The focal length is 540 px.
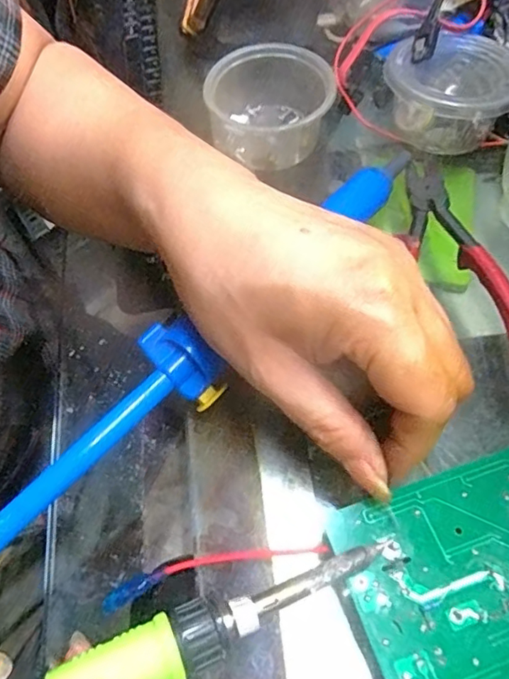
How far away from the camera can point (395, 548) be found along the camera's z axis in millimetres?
210

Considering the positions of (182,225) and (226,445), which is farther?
(226,445)

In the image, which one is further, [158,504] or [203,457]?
[158,504]

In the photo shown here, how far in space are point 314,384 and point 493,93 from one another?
21.2 cm

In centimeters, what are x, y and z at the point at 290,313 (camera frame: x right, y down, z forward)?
(1.2, -0.8, 18.8)

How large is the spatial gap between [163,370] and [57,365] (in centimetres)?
18.9

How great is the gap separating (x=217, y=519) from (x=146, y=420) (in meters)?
0.159

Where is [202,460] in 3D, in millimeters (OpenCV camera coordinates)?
(-25, 57, 254)

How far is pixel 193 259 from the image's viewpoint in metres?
0.204

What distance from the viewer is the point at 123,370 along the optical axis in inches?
16.09

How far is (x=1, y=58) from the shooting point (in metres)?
0.298

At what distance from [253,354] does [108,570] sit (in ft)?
0.708

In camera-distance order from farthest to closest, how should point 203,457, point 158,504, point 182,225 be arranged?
1. point 158,504
2. point 203,457
3. point 182,225

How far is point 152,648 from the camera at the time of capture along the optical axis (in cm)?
17.0

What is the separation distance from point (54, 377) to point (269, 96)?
0.252 meters

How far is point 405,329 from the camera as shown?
0.183m

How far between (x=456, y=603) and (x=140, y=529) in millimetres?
213

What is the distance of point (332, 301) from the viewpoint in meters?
0.180

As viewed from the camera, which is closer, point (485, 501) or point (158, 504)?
point (485, 501)

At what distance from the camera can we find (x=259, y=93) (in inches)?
14.20

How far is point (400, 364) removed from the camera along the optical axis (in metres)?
0.182

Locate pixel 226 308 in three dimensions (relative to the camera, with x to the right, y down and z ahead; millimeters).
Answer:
(-11, -11, 200)

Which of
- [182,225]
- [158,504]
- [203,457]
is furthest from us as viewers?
[158,504]
